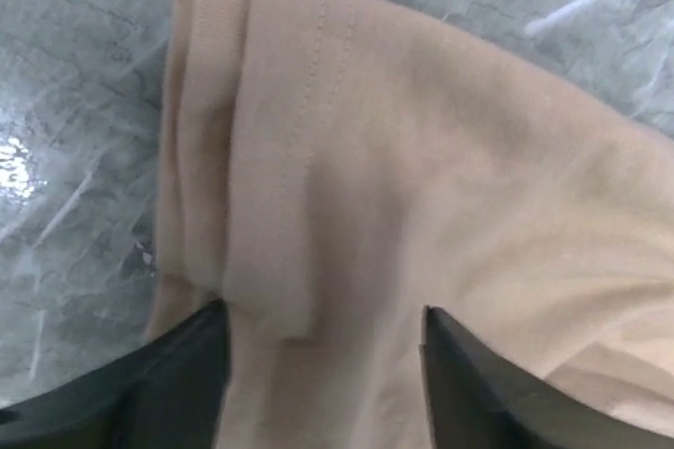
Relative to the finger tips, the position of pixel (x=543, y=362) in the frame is lower.
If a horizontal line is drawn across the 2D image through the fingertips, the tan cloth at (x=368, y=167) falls above it.
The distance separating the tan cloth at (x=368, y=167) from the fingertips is 4 centimeters.
